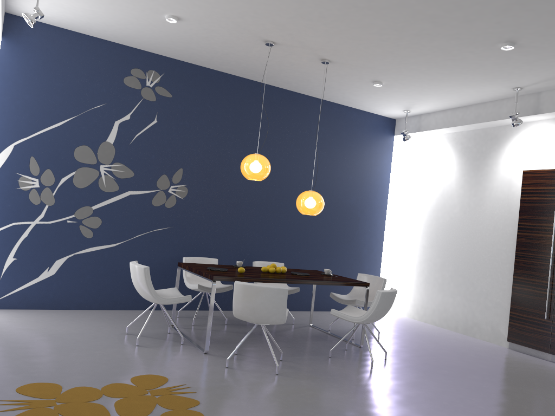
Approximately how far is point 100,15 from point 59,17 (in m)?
0.59

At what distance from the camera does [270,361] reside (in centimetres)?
482

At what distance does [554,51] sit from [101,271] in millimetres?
5898

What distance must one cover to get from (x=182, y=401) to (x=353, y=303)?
315 centimetres

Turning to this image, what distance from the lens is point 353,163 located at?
8292 mm

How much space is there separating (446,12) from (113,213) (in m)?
4.58

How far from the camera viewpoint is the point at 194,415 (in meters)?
3.30

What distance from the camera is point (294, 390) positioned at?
4.02 meters

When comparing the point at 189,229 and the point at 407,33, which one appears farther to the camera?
the point at 189,229

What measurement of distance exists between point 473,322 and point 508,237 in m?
1.39

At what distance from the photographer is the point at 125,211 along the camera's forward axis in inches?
252

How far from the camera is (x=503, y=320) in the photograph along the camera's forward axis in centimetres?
682

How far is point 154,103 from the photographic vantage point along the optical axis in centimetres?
656

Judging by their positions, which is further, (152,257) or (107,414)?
(152,257)

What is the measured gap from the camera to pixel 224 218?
280 inches

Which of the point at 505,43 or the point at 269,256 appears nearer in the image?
the point at 505,43

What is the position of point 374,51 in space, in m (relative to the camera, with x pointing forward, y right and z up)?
(5.62, 1.14, 1.83)

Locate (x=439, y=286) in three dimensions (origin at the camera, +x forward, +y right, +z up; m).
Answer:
(7.86, 2.65, -1.29)

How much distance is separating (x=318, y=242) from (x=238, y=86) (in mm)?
2815

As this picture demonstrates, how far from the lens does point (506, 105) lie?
22.4 feet

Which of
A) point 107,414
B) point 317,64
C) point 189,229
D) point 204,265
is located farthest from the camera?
point 189,229

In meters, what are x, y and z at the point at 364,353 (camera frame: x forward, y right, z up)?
(5.51, 1.00, -1.67)

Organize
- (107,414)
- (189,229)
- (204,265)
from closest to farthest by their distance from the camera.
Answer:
(107,414)
(204,265)
(189,229)
